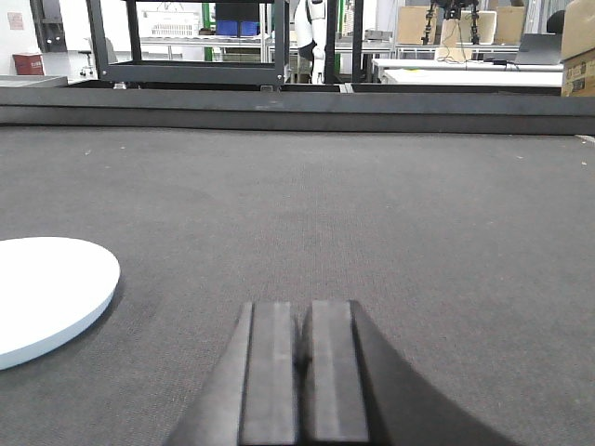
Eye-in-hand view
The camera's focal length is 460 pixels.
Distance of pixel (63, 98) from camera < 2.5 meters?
Yep
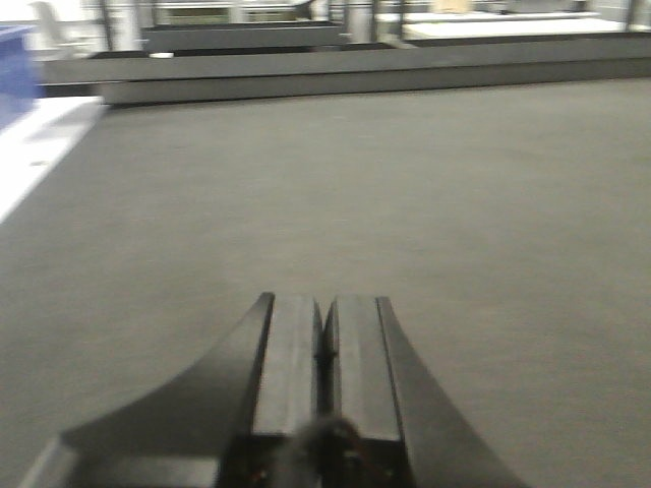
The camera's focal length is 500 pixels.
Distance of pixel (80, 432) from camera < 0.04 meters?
Nope
